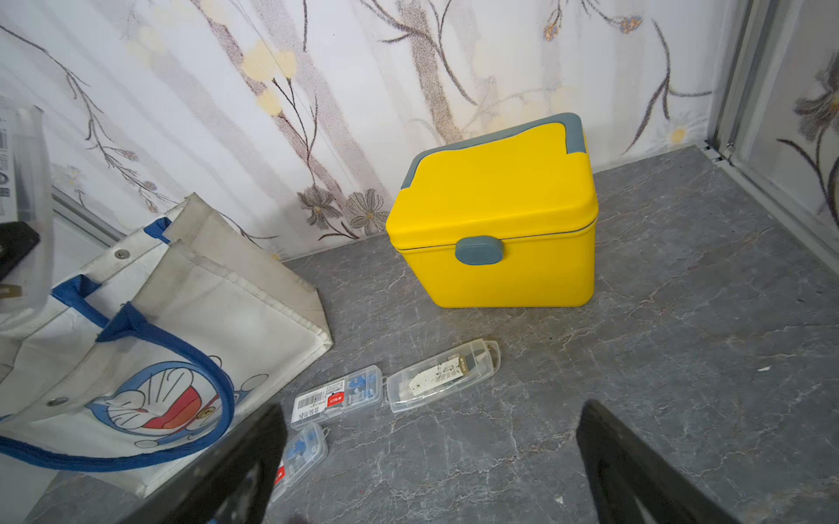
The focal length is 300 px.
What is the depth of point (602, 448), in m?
0.08
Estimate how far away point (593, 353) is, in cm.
30.6
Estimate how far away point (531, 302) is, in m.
0.35
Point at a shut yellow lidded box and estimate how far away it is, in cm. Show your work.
Position in the image: (494, 217)
Opposite edges: (392, 244), (598, 204)
Size in pixels = sqrt((598 - 392)^2 + (244 - 204)^2) = 210 px
True size ≈ 20.1 cm
Distance from the camera = focal length * true size / size in pixels = 300 * 20.1 / 210 = 28.7 cm
